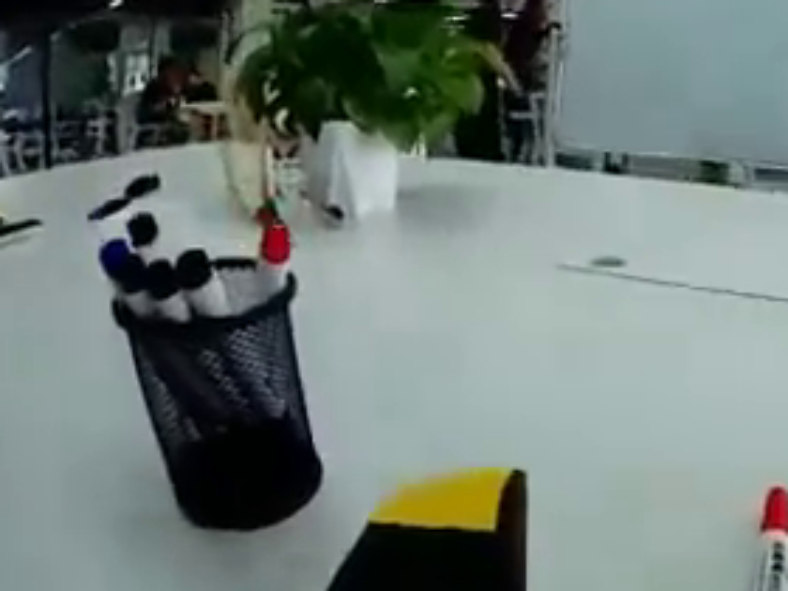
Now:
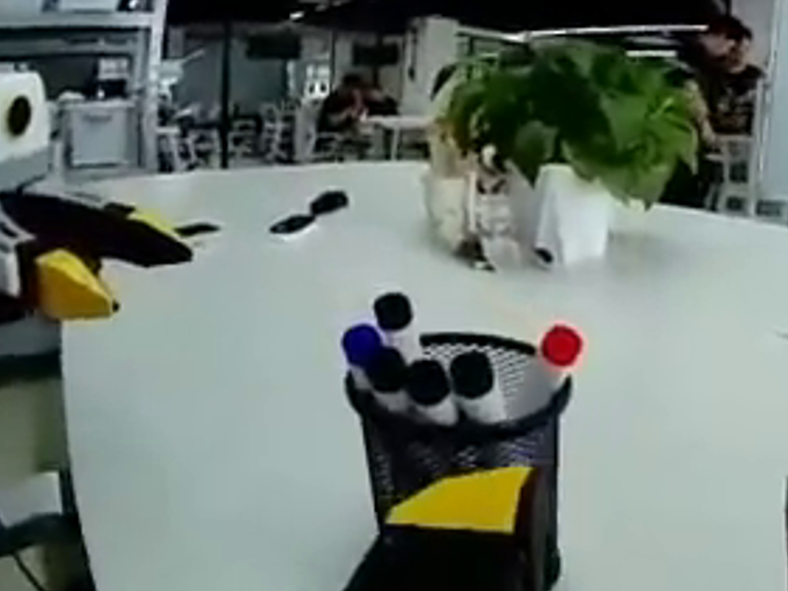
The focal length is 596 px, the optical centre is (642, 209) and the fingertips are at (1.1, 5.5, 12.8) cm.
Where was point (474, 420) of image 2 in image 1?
[204, 315]
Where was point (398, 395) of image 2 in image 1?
[140, 296]
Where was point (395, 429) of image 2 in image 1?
[148, 336]
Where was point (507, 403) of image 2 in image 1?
[230, 296]
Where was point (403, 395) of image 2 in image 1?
[145, 295]
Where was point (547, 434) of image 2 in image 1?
[276, 327]
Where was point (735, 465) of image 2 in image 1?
[534, 393]
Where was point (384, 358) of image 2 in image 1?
[130, 264]
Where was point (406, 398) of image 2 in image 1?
[147, 297]
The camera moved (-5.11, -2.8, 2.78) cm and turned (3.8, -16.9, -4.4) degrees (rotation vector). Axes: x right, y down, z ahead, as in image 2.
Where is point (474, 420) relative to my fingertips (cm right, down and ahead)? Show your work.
Same point in image 1: (204, 315)
Lens distortion: large, but it mostly cancels out here
Corrected for the turn = (204, 315) rotated by (-3.8, 16.9, 4.4) degrees = (422, 314)
Parallax in y = 314 − 420 = -106 px
Pixels from centre = 314 − 209 = 105 px
Depth = (focal length × move down − pixels from centre × move ahead) ÷ parallax = (596 × (-2.8) − 105 × 2.78) ÷ (-106) = (-1668.8 − 291.9) ÷ (-106) = -1960.7 ÷ (-106) = 18.5 cm
Right of the camera ≈ -5.6 cm
Down from the camera ≈ 7.1 cm
Offset = (right, down, depth) − fingertips = (-5.6, 7.1, 18.5) − (1.1, 5.5, 12.8) = (-6.7, 1.6, 5.7) cm
Is that point where the fingertips would close? no
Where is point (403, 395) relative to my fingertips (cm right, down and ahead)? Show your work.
Same point in image 1: (145, 295)
Lens distortion: too large to triangulate
Depth by eye ≈ 16.9 cm
Right of the camera ≈ -7.5 cm
Down from the camera ≈ 5.8 cm
Offset = (right, down, depth) − fingertips = (-7.5, 5.8, 16.9) − (1.1, 5.5, 12.8) = (-8.6, 0.3, 4.1) cm
Is that point where the fingertips would close? no
